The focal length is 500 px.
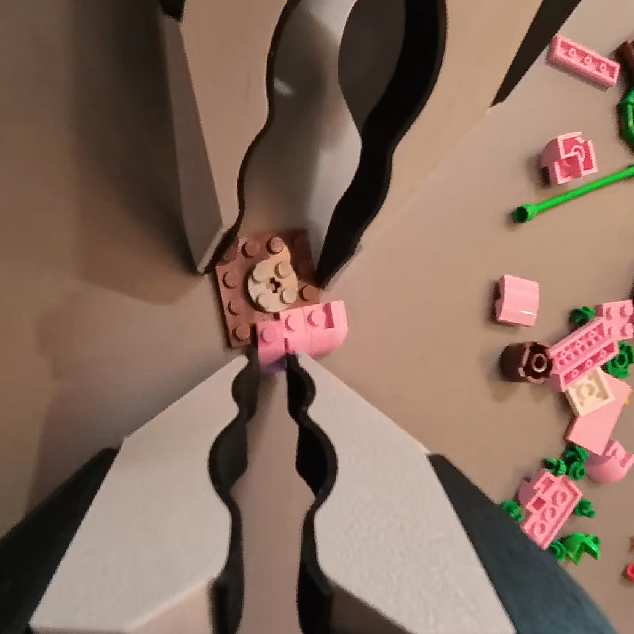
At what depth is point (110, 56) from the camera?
0.15m

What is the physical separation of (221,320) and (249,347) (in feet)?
0.04

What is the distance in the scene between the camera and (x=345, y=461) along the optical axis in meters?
0.09

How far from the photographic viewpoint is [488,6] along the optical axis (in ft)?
0.39

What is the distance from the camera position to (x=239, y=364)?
119mm

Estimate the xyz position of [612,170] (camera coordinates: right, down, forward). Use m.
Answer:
(0.118, -0.055, 0.226)

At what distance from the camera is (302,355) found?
0.424 feet

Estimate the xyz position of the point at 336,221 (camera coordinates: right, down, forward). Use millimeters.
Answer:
(4, -26, 151)

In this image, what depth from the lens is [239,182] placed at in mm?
127

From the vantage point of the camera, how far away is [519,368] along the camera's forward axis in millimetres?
188

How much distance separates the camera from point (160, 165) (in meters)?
0.15

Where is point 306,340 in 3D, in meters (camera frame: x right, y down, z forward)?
(-0.004, 0.009, 0.157)

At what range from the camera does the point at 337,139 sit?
6.92 inches
